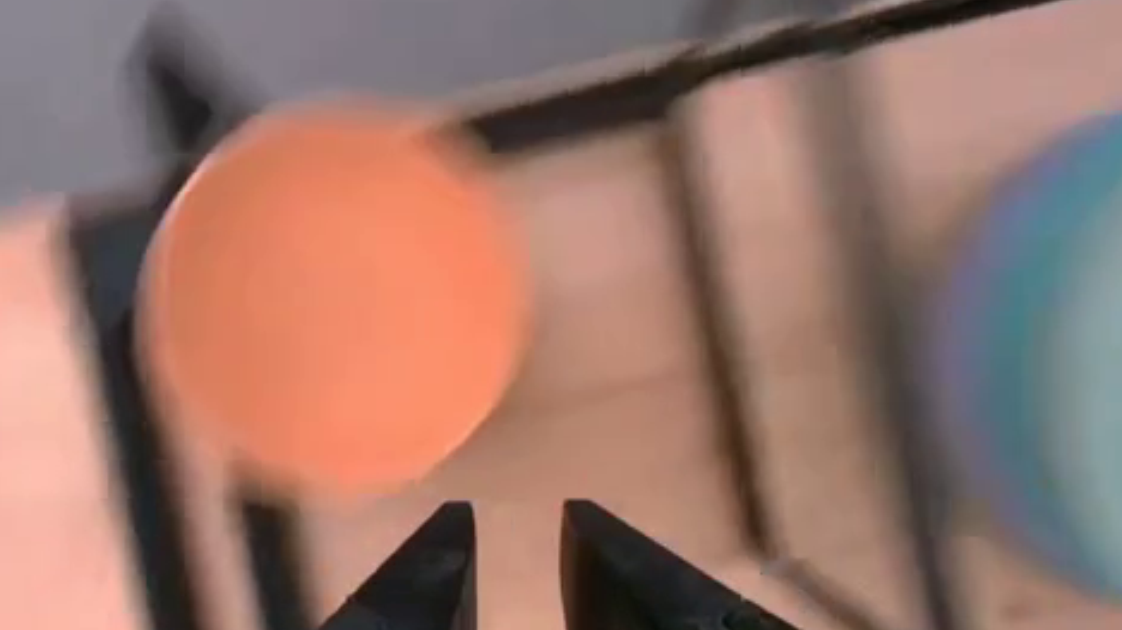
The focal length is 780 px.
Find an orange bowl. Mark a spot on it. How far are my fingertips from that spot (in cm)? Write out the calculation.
Where the fingertips would meet: at (531, 536), depth ≈ 11.0 cm
Orange bowl: at (334, 295), depth ≈ 31.2 cm
Forward = object depth - fingertip depth = 31.2 - 11.0 = 20.2 cm
Right of the fingertips ≈ -6.0 cm
Down from the fingertips ≈ -6.1 cm
Distance = √(forward² + right² + down²) = √(20.2² + (-6.0)² + (-6.1)²) = 21.9 cm
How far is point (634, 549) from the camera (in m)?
0.09
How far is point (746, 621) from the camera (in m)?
0.07
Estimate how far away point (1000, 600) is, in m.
0.33
